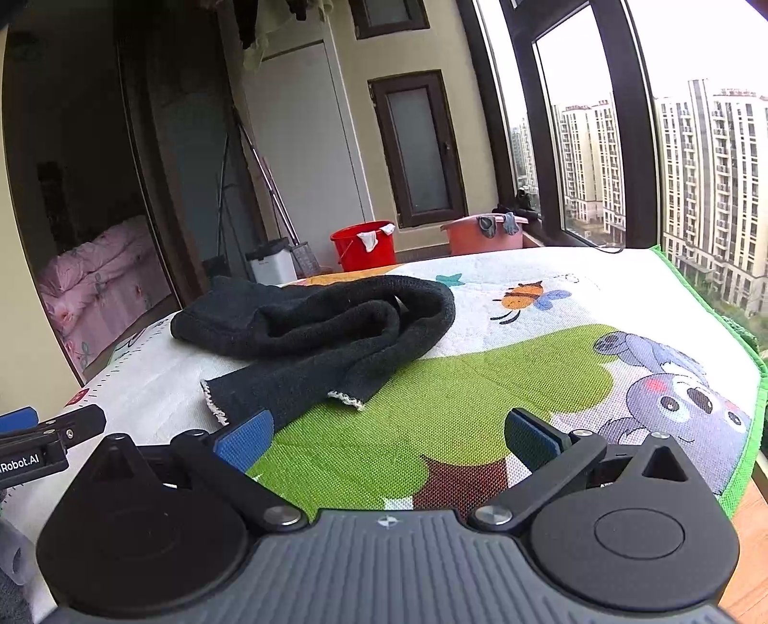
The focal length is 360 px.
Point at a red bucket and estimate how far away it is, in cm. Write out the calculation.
Pixel: (353, 256)
Edges: (337, 250), (392, 241)
Apparent size = √((392 - 337)² + (250 - 241)²) = 56 px
True size ≈ 29.4 cm
Depth = focal length × true size / apparent size = 360 × 29.4 / 56 = 189.0 cm
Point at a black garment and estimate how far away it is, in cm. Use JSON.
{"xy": [340, 339], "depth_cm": 26.9}
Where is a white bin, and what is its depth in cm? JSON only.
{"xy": [270, 260], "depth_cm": 164.1}
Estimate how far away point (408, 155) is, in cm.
199.8
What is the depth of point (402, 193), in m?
2.10
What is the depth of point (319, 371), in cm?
23.8
